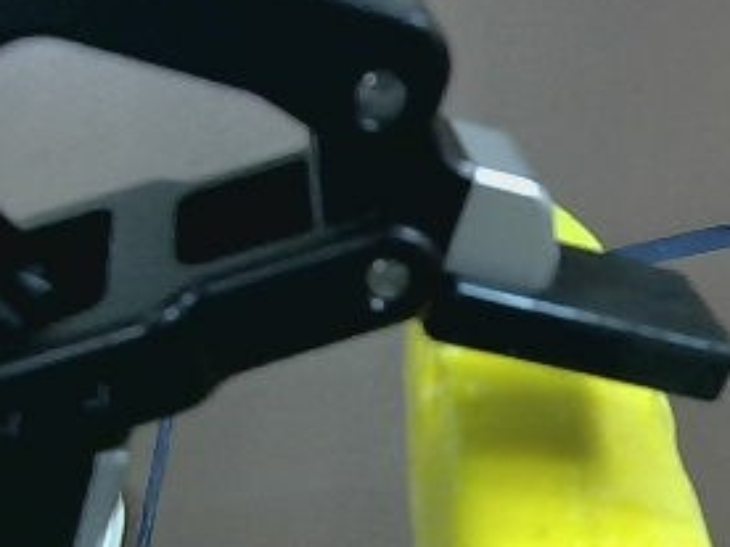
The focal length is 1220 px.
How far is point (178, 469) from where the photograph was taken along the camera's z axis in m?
0.572

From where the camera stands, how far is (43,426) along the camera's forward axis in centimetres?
12.1

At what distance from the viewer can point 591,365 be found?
0.423 ft

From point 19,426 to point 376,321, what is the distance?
0.036m

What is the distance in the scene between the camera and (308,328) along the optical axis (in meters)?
0.123

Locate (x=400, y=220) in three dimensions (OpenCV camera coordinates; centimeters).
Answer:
(0.4, -0.5, 12.0)

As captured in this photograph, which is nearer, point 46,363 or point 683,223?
point 46,363

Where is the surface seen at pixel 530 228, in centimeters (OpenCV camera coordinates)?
(1.7, -0.5, 12.3)

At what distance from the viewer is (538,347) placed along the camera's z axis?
0.127 m

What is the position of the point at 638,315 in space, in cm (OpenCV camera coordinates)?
(2.9, 0.4, 12.9)

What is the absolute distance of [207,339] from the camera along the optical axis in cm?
12.1

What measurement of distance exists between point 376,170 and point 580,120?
0.396 metres

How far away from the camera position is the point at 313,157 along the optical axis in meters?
0.117

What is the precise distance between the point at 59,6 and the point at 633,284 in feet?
0.217

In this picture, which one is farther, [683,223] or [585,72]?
[585,72]

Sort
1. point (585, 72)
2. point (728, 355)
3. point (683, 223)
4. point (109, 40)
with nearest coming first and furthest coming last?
point (109, 40) < point (728, 355) < point (683, 223) < point (585, 72)

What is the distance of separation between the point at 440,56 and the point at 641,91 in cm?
39.1

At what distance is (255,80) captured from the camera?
112mm

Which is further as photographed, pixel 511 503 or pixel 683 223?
pixel 683 223

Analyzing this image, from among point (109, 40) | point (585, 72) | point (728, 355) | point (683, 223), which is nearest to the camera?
point (109, 40)

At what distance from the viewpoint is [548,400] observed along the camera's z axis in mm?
144

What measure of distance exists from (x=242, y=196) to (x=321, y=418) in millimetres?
395

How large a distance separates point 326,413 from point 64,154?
0.308 metres
